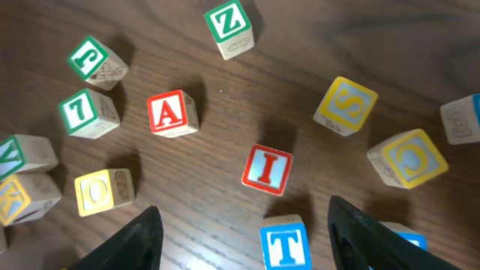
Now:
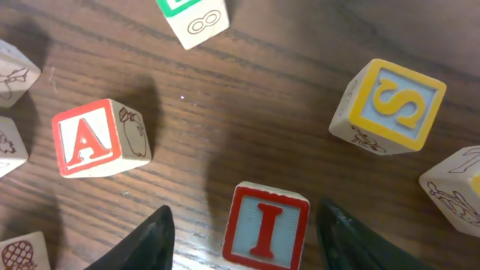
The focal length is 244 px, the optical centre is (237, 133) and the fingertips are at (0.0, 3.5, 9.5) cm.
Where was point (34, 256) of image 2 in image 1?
[127, 181]
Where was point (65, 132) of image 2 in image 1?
[154, 107]
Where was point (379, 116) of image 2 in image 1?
[337, 111]
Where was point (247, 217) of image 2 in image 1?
[257, 160]
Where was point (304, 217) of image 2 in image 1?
[288, 162]
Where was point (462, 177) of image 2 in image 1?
[381, 147]
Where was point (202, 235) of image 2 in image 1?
[228, 177]
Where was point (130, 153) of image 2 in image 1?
[190, 123]
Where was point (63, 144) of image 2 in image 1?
[153, 114]
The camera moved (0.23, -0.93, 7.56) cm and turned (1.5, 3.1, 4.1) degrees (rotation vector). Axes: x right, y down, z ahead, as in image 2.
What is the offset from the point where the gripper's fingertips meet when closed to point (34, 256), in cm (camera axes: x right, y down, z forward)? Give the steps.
Match in image 1: (127, 181)
Lens distortion: small
With the camera's turn undone = (127, 181) rotated by (-1.5, -3.1, -4.1) degrees = (114, 198)
Disparity in x = 114 - 34 = 80 px
Pixels from centre = 114 - 237 = -123 px
Depth = (focal length * move right - pixels from centre * move ahead) / disparity = (244 * 0.23 - (-123) * 7.56) / 80 = (56.12 - (-929.88)) / 80 = 986 / 80 = 12.3 cm
Right of the camera ≈ -10.4 cm
Down from the camera ≈ 6.3 cm
From the fingertips = (right, down, depth) - fingertips = (-10.4, 6.3, 12.3) - (0.0, 3.5, 9.5) = (-10.4, 2.8, 2.8) cm
Would closing now pinch that exact spot? no
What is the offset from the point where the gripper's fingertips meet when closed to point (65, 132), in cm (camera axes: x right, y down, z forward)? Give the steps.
Match in image 1: (154, 107)
Lens distortion: small
With the camera's turn undone = (154, 107) rotated by (-1.5, -3.1, -4.1) degrees = (138, 120)
Disparity in x = 138 - 65 = 73 px
Pixels from centre = 138 - 237 = -99 px
Depth = (focal length * move right - pixels from centre * move ahead) / disparity = (244 * 0.23 - (-99) * 7.56) / 73 = (56.12 - (-748.44)) / 73 = 804.56 / 73 = 11.0 cm
Right of the camera = (x - centre x) * depth / focal length = (65 - 237) * 11.0 / 244 = -7.8 cm
Down from the camera = (y - centre y) * depth / focal length = (132 - 133) * 11.0 / 244 = 0.0 cm
From the fingertips = (right, down, depth) - fingertips = (-7.8, 0.0, 11.0) - (0.0, 3.5, 9.5) = (-7.8, -3.5, 1.5) cm
Would closing now pinch that exact spot? no
